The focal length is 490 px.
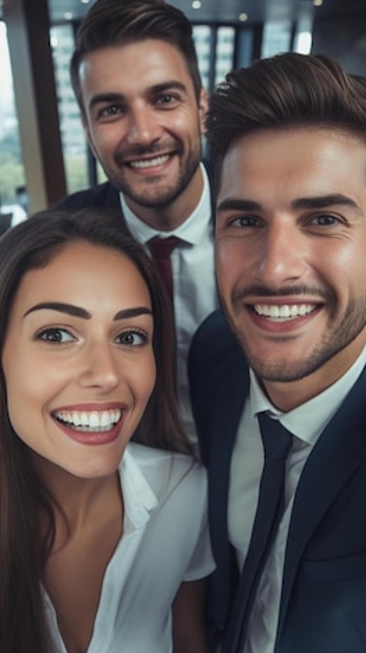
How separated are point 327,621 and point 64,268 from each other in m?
0.95

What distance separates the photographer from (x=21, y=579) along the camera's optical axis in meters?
1.10

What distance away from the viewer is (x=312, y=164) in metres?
1.01

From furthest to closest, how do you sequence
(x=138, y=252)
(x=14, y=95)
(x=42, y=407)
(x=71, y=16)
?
(x=71, y=16) > (x=14, y=95) > (x=138, y=252) > (x=42, y=407)

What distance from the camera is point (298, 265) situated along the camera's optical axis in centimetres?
101

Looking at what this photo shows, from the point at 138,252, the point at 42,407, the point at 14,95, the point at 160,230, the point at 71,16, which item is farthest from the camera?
the point at 71,16

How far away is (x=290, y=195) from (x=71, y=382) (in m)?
0.59

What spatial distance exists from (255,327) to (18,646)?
2.95 ft

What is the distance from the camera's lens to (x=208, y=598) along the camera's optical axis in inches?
58.8

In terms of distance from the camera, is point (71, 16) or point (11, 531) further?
point (71, 16)

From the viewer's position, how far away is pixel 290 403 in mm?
1173

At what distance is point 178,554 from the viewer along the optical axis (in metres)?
1.25

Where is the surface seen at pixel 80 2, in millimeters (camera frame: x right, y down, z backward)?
(-1533, -4811, -7399)

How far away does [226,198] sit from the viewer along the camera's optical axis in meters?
1.08

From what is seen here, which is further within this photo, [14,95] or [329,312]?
[14,95]

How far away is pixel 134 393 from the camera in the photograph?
108 centimetres

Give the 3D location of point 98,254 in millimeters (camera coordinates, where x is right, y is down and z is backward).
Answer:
(-194, -164, -1120)

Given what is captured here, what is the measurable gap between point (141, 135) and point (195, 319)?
0.77 meters

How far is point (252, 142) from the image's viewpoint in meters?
1.07

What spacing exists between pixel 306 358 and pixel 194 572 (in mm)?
727

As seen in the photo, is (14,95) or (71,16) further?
(71,16)

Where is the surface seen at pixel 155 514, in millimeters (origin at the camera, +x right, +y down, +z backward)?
(-69, 466, -1204)

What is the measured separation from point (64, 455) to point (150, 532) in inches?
13.0
